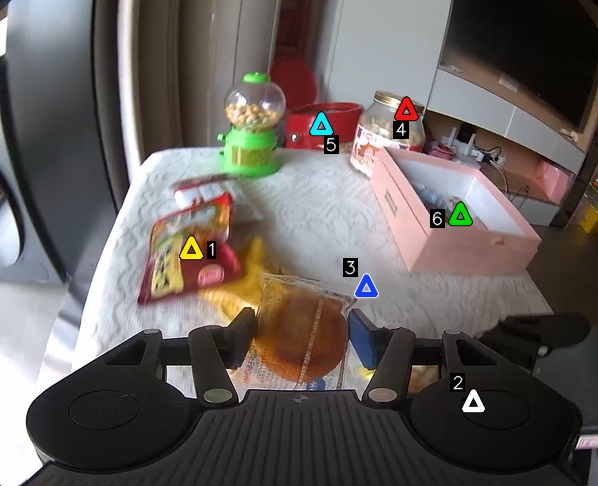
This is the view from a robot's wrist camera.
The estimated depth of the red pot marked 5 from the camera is 70.4 centimetres.
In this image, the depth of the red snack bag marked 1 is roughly 23.6 centimetres.
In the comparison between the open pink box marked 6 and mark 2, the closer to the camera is mark 2.
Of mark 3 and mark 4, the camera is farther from mark 4.
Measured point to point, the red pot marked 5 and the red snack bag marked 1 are 59.4 centimetres apart.
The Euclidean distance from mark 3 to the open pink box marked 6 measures 24.0 centimetres.
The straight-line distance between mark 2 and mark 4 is 43.2 centimetres.
